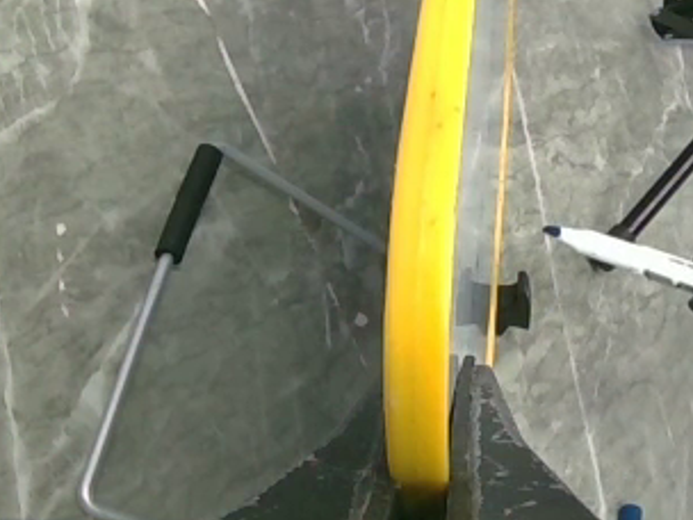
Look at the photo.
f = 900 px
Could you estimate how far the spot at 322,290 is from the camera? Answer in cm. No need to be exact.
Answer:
38 cm
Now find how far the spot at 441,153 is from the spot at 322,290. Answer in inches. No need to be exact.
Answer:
11 in
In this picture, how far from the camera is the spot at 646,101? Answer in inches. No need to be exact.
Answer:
25 in
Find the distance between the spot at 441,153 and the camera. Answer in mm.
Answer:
98 mm
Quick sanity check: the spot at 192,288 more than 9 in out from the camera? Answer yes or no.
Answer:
yes
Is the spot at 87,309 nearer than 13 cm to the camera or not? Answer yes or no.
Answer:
no
